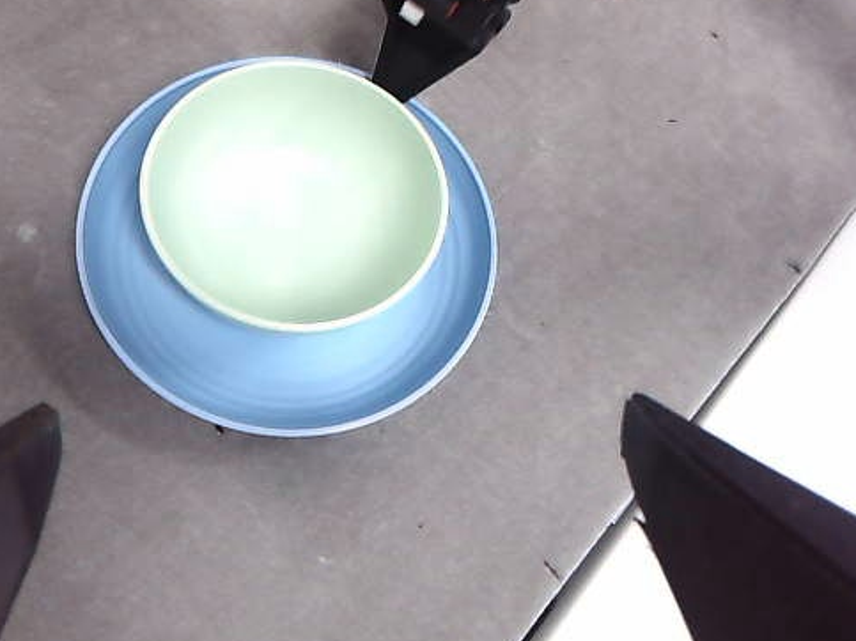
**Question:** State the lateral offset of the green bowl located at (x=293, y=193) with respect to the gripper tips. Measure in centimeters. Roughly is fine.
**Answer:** 3 cm to the left

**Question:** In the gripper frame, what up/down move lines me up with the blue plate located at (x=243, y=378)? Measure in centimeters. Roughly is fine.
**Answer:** 12 cm down

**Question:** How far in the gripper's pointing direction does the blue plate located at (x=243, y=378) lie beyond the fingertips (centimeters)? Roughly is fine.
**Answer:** ~21 cm

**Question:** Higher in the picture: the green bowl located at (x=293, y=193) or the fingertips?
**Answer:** The green bowl located at (x=293, y=193)

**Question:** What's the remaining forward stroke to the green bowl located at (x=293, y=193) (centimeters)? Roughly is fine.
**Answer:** ~28 cm

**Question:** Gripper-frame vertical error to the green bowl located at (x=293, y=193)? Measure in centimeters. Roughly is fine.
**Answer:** 5 cm down

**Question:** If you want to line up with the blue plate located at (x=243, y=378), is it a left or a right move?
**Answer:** Left

